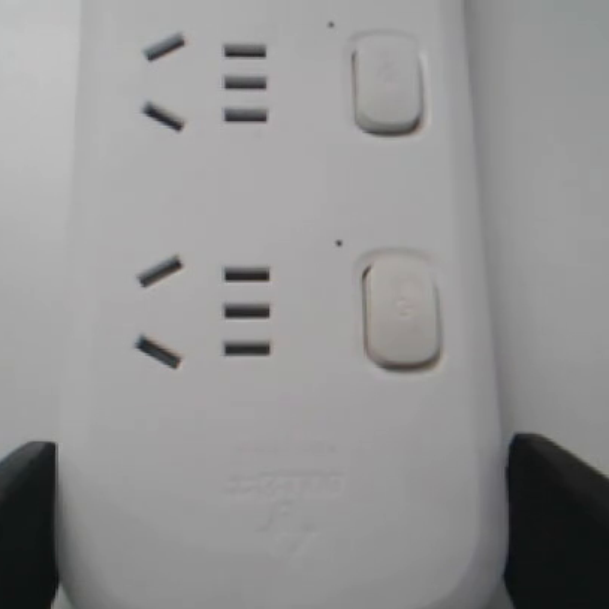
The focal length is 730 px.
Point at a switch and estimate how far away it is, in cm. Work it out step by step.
Position in the image: (403, 329)
Edges: (401, 255), (401, 368)
Apparent size = 368 - 255 = 113 px
Physical size ≈ 1.7 cm
Distance = focal length × physical size / apparent size = 730 × 1.7 / 113 = 11.0 cm
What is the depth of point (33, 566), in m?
0.108
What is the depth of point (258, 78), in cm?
11.7
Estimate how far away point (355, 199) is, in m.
0.113
